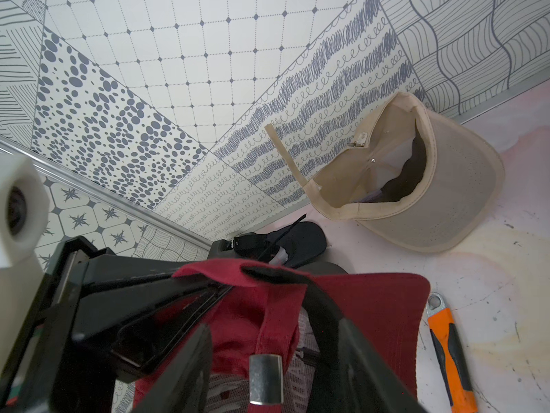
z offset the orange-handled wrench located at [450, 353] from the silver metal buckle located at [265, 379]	0.15 m
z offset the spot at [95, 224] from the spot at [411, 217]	0.34 m
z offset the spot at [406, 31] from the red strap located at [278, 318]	0.21 m
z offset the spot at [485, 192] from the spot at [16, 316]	0.20 m
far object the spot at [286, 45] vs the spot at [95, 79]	the spot at [95, 79]
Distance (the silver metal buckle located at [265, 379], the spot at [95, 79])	0.58 m
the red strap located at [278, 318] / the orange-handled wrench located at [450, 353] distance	0.26 m
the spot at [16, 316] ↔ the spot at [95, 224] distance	0.72 m
